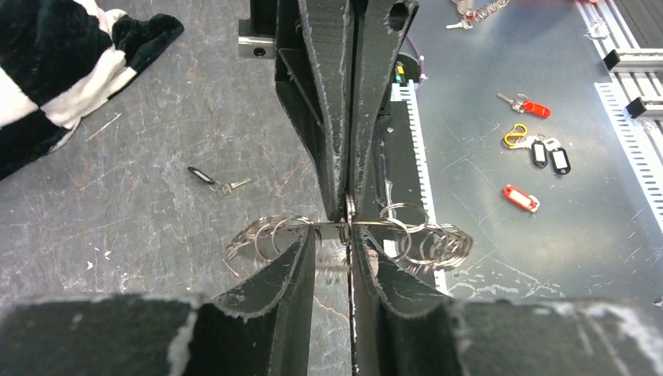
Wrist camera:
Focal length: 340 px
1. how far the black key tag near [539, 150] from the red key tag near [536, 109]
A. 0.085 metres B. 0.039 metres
A.
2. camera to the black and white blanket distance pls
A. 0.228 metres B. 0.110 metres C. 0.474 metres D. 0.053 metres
C.
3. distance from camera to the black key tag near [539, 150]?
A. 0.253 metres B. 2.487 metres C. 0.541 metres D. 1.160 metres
C.
